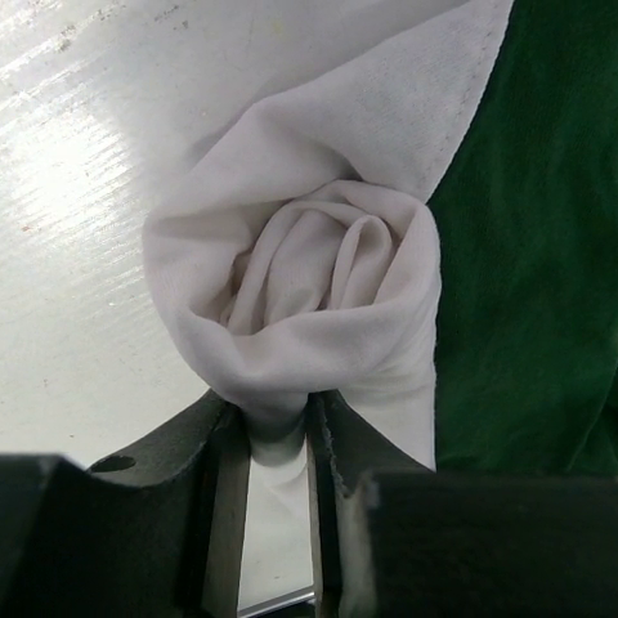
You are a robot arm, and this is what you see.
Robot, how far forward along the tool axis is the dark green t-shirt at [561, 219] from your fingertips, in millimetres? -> around 33 millimetres
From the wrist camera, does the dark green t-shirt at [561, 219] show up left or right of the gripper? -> right
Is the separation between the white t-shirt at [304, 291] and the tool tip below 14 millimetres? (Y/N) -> N
